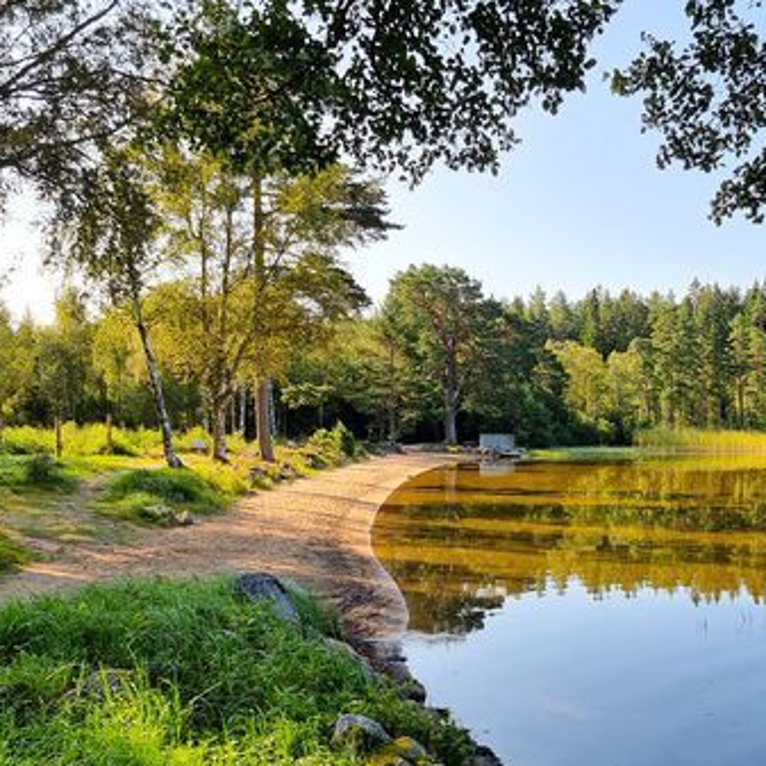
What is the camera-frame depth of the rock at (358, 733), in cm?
453.9
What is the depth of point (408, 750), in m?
4.512
